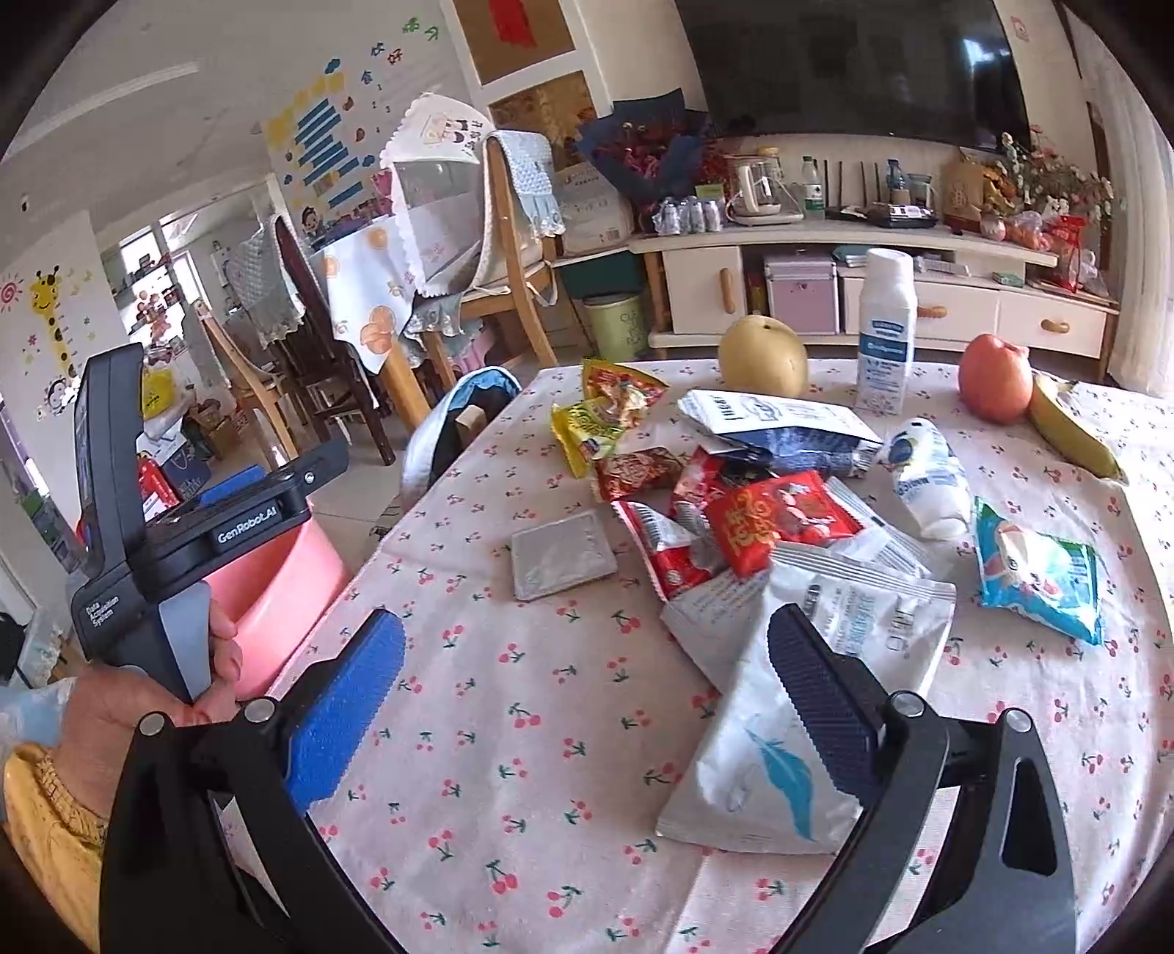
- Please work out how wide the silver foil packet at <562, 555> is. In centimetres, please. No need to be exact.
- Probably around 6cm.
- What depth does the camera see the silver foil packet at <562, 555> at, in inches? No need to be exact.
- Somewhere near 11in.
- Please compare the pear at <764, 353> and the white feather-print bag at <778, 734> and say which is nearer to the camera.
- The white feather-print bag is nearer.
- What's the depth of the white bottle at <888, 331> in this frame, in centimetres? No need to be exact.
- The camera is 28cm from the white bottle at <888, 331>.
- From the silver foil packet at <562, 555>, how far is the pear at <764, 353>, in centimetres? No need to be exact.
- I get 22cm.
